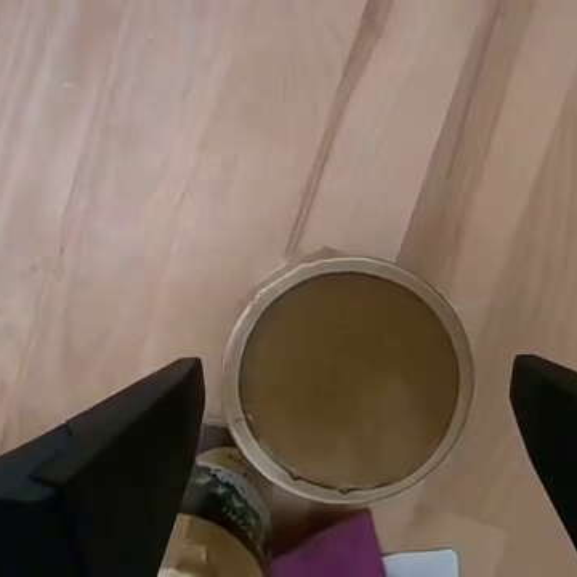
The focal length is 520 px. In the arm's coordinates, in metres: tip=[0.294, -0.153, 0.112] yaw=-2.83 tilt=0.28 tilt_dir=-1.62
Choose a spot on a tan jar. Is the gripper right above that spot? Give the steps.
Tan jar: pixel (348, 374)
Going straight down, the gripper lands at: (341, 373)
Gap right in the picture ≈ 0.002 m
Gap up in the picture ≈ -0.001 m
Picture right, in the arm's axes = (cos(yaw), sin(yaw)) = (cos(-2.83), sin(-2.83)) = (-0.952, -0.307)
Picture up, in the arm's axes = (-sin(yaw), cos(yaw)) = (0.307, -0.952)
Move = gap right × picture right + gap up × picture up = 0.002 × (-0.952, -0.307) + (-0.001) × (0.307, -0.952) = (-0.002, 0.000) m
Target = tip + move = (0.294, -0.153) + (-0.002, 0.000) = (0.292, -0.153) m
Length of the move = √((-0.002)² + 0.000²) = 0.002 m
Lined up (within 0.02 m)? 0.002 < 0.02, so yes
